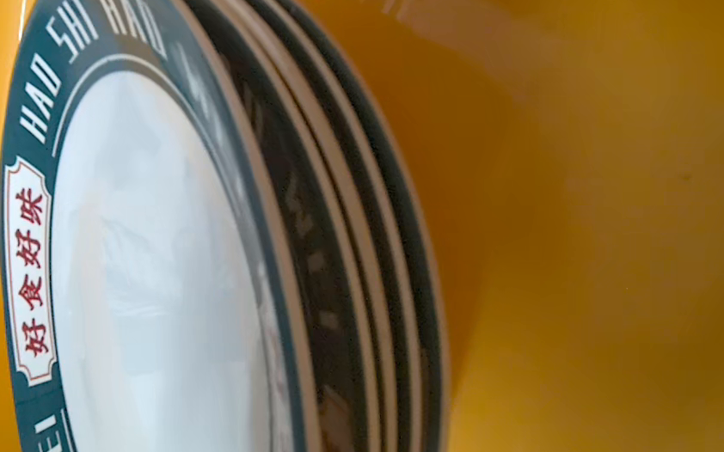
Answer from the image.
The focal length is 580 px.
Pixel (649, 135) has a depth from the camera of 0.103 metres.
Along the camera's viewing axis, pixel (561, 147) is 0.112 metres out.
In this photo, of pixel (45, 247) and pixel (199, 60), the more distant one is pixel (45, 247).
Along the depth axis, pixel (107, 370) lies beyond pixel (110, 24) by 0.039 metres.
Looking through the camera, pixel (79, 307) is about 0.174 metres away.
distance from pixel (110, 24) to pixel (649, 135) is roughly 0.110 metres
